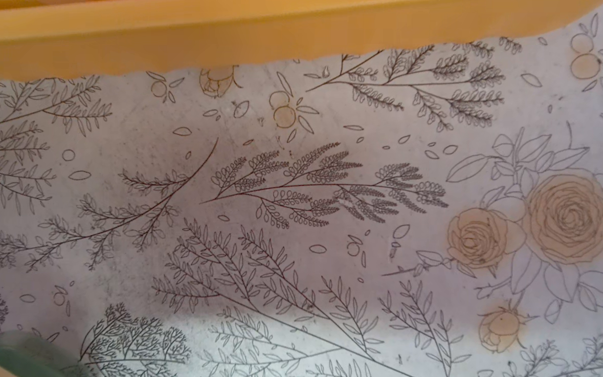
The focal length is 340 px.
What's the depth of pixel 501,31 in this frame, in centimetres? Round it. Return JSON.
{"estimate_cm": 16}
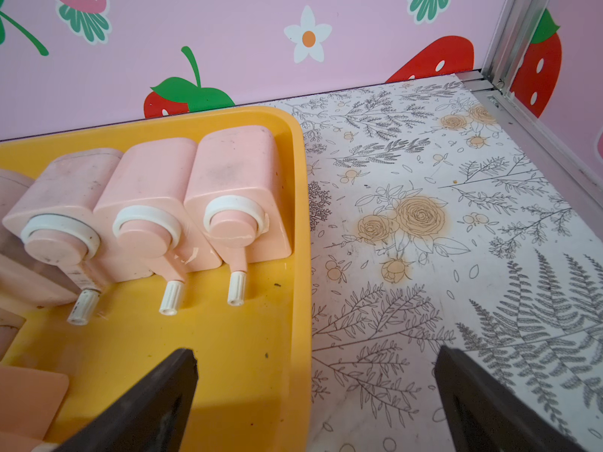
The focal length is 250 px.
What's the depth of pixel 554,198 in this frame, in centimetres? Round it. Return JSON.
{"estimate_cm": 20}
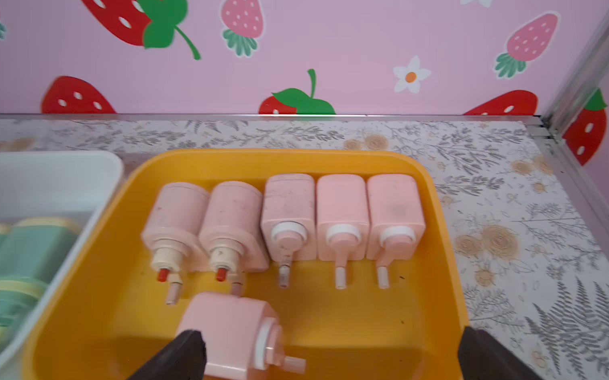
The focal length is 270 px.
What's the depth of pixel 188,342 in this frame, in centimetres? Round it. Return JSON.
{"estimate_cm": 9}
